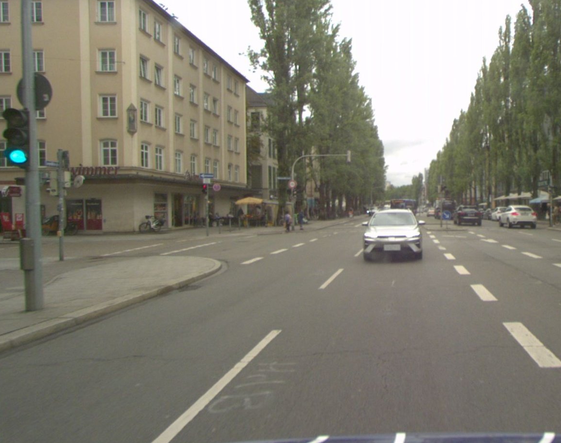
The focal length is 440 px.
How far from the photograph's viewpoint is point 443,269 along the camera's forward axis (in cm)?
1093

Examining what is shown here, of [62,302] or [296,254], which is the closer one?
[62,302]

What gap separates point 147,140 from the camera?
110 feet

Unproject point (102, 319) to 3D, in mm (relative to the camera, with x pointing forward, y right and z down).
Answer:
(8071, -2630, 1558)

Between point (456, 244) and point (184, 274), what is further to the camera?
point (456, 244)

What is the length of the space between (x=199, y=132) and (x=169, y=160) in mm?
5633

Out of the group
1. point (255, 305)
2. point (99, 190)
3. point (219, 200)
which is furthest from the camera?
point (219, 200)

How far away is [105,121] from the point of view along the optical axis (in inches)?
1270

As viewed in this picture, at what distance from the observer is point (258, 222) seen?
42840 mm

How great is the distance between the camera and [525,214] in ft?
87.6

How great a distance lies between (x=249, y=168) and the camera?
184ft

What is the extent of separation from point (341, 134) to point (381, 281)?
53.1m

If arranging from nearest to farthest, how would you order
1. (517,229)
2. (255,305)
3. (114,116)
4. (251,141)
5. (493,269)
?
(255,305)
(493,269)
(517,229)
(114,116)
(251,141)

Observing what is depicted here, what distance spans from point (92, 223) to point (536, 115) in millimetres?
38775

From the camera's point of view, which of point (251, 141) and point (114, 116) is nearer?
point (114, 116)

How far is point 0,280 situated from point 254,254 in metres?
7.30

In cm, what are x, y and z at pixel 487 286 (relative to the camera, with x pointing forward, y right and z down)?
(835, 428, 136)

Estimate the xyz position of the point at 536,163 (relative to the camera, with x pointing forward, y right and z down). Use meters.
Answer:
(44.54, 29.17, -6.65)

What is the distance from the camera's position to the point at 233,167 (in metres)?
48.2

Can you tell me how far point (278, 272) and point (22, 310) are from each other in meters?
5.45

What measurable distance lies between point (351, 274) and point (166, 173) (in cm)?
2643

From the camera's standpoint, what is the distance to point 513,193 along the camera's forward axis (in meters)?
61.3

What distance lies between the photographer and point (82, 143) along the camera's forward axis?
32.7m
